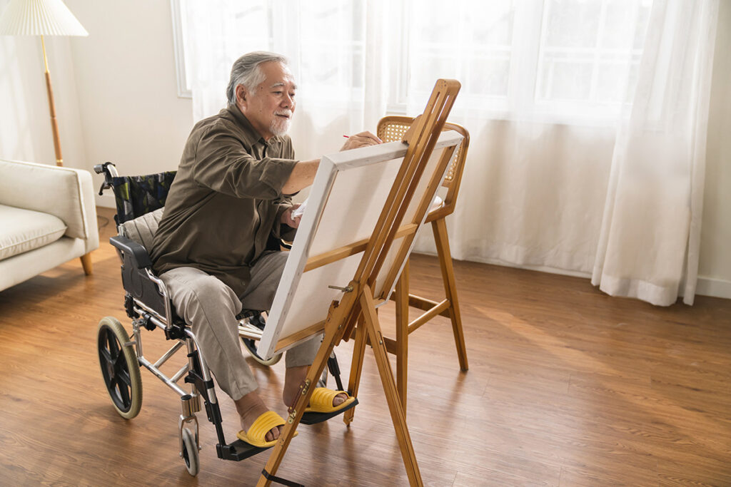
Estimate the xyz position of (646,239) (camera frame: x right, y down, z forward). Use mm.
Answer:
(1366, -17, 2963)

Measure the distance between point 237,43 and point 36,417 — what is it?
2.36 m

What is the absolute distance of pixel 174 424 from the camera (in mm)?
2035

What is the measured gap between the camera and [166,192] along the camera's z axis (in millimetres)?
2113

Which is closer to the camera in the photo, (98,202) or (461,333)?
(461,333)

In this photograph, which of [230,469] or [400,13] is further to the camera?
[400,13]

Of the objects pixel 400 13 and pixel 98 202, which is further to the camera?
pixel 98 202

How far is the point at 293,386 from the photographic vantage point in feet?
6.29

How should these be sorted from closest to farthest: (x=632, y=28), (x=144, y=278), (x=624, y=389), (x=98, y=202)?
1. (x=144, y=278)
2. (x=624, y=389)
3. (x=632, y=28)
4. (x=98, y=202)

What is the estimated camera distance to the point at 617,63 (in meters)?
2.94

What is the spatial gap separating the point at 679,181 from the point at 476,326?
1.18 metres

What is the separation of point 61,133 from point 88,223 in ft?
5.03

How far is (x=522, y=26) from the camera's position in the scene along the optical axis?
3.01 metres

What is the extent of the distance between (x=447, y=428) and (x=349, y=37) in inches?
87.5

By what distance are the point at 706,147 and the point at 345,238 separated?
7.52ft

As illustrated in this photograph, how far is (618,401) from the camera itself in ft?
7.23

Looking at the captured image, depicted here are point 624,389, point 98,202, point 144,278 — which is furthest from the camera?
point 98,202

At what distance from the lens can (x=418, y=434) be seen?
6.55 ft

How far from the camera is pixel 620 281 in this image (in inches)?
119

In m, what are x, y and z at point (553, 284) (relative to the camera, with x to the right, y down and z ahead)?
(0.99, 0.22, 3.20)

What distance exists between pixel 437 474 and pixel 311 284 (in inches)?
31.2

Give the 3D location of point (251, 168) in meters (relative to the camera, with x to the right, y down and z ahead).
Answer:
(-0.30, -0.19, 1.58)

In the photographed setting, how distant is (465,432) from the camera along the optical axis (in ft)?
6.61
